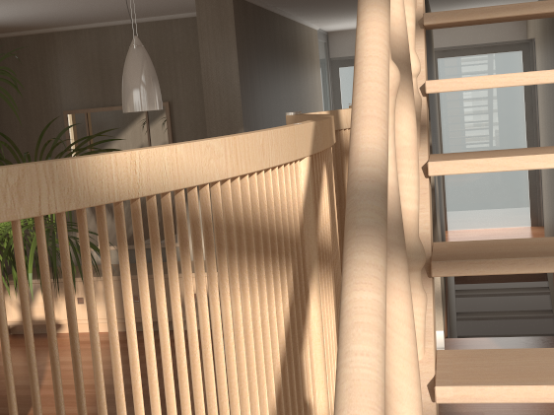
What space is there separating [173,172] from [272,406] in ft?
1.29

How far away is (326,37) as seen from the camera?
1008cm

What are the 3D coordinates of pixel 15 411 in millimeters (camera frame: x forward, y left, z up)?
(816, 246, -191)

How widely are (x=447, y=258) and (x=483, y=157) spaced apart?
288 mm

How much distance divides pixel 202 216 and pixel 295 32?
23.1 ft

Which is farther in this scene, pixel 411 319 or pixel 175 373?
pixel 175 373

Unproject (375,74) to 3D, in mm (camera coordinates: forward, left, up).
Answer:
(950, -106, 144)

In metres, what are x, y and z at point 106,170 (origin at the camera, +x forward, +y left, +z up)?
(0.88, 0.17, 0.04)

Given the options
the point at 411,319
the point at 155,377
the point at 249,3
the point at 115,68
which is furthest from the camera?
the point at 115,68

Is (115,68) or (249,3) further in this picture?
(115,68)

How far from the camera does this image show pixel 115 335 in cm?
90

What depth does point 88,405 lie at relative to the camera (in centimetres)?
509

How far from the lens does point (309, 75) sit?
856 cm

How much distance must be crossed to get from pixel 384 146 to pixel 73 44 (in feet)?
21.2

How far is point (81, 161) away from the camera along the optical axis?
85 centimetres

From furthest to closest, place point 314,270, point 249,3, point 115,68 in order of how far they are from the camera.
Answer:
1. point 115,68
2. point 249,3
3. point 314,270

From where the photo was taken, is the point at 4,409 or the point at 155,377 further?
the point at 4,409

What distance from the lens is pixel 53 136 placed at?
7127mm

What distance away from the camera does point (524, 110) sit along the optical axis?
32.4ft

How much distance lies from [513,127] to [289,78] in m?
3.55

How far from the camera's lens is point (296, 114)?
2056 mm

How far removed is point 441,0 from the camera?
7.53 m

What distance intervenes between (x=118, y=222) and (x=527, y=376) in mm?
864
